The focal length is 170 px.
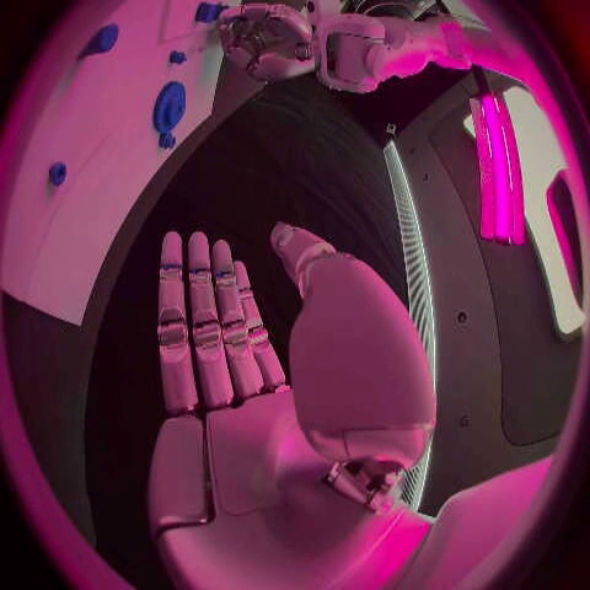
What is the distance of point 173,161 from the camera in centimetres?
22.4

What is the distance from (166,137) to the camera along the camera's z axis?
0.515ft
